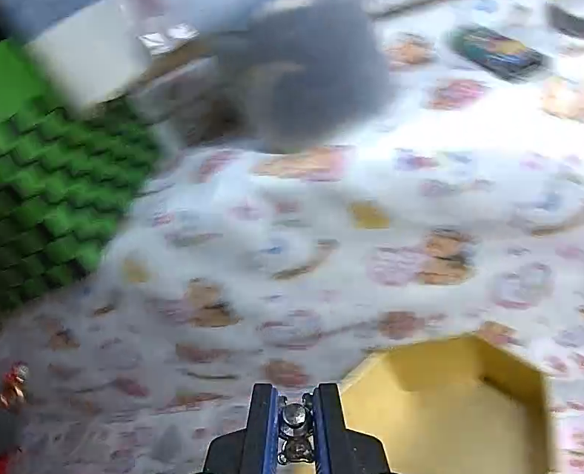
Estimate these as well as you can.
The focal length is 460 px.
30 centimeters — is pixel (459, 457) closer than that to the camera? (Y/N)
Y
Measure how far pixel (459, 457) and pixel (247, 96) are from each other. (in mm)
202 millimeters
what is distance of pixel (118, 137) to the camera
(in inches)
10.8 inches
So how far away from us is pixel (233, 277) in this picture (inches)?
9.4 inches
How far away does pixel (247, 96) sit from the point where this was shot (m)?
0.206 meters
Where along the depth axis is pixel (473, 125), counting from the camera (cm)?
17.3 centimeters
